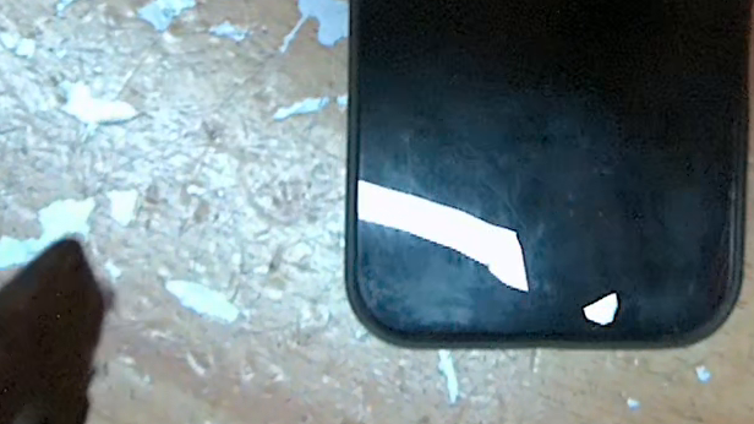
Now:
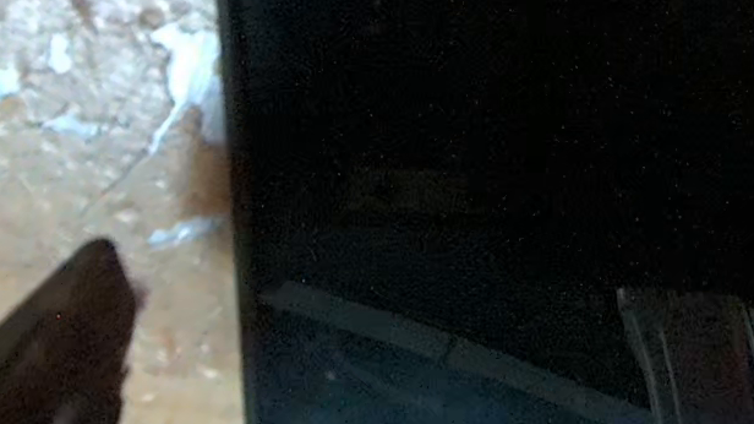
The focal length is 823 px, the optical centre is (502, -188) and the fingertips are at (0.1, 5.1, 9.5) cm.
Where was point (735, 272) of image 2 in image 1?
[668, 160]
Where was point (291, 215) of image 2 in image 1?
[383, 105]
